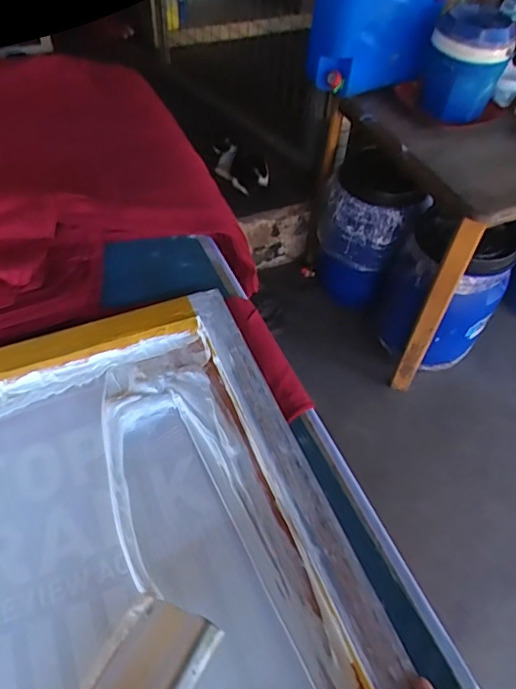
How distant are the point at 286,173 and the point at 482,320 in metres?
0.95

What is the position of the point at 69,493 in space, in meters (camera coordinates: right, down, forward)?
(-0.201, 0.160, 0.559)

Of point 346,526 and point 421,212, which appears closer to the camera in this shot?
point 346,526

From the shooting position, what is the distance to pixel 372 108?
4.483ft

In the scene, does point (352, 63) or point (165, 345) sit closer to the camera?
point (165, 345)

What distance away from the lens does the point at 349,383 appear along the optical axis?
1.88 meters

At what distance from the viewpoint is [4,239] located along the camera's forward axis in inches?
26.84

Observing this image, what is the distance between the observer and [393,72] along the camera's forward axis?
1355 millimetres

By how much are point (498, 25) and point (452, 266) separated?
534 mm

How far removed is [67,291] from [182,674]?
19.56 inches

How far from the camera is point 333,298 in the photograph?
1899 millimetres

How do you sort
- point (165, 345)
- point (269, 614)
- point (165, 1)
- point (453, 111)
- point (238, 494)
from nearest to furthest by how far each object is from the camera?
point (269, 614) → point (238, 494) → point (165, 345) → point (453, 111) → point (165, 1)

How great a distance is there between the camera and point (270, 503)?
0.57m

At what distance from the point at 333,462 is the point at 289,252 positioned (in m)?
1.52

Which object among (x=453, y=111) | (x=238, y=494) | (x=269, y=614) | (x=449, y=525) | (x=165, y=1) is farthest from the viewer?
(x=165, y=1)

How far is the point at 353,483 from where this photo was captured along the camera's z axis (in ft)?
1.94

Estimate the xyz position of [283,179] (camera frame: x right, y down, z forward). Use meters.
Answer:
(0.101, -0.653, 2.095)

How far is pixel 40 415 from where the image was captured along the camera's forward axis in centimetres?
61.8

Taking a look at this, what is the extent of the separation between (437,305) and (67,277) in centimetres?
101.2

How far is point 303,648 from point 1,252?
579 millimetres

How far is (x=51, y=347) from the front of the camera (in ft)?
2.14

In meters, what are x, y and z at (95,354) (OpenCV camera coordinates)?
(-0.205, 0.012, 0.660)

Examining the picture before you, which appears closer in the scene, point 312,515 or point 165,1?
point 312,515
